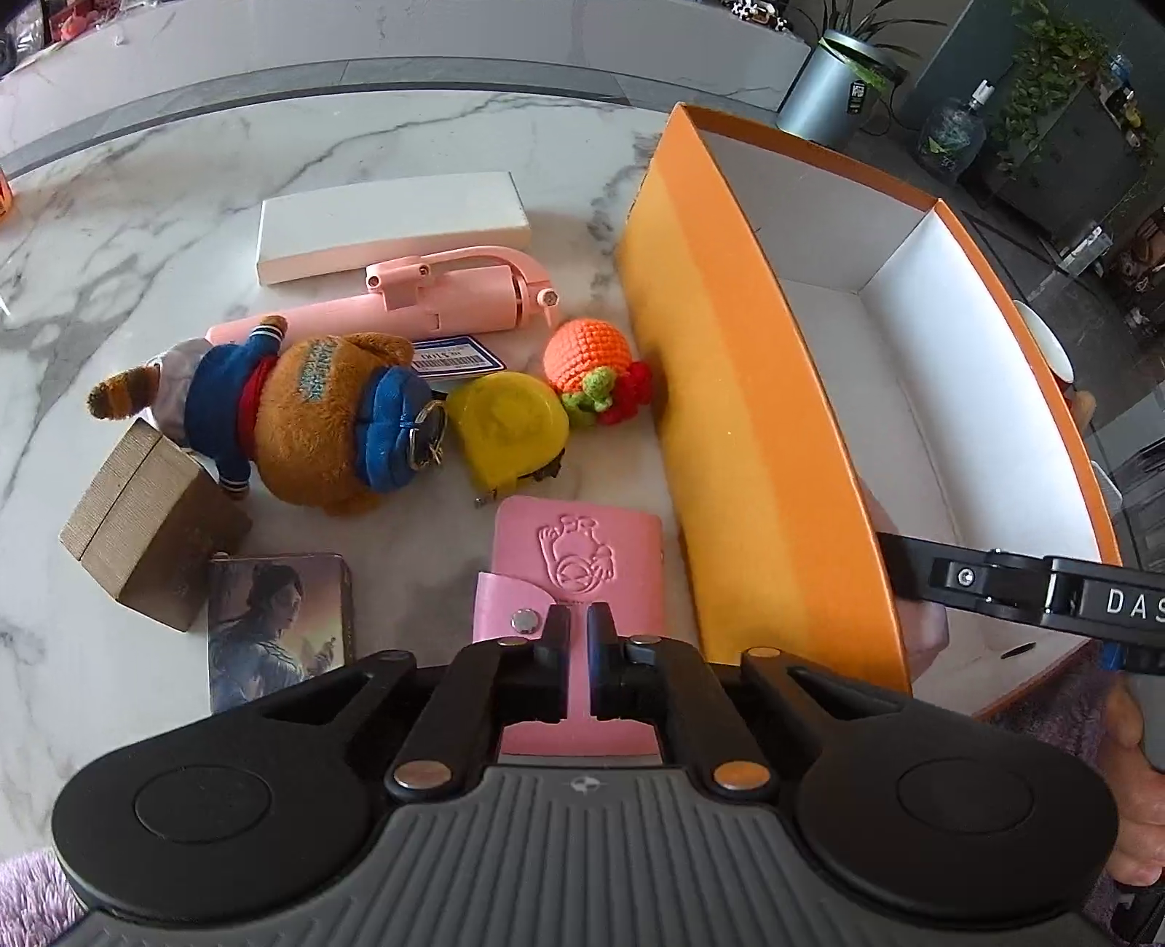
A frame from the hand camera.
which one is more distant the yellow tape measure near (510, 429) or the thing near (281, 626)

yellow tape measure

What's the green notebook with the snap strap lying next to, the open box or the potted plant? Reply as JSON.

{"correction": "the notebook with the snap strap is pink, not green", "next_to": "the open box"}

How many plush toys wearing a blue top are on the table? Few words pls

Just one

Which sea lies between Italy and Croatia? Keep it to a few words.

The Adriatic Sea

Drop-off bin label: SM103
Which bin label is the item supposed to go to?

It should go to the bin labelled SM103.

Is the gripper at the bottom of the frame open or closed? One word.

Closed

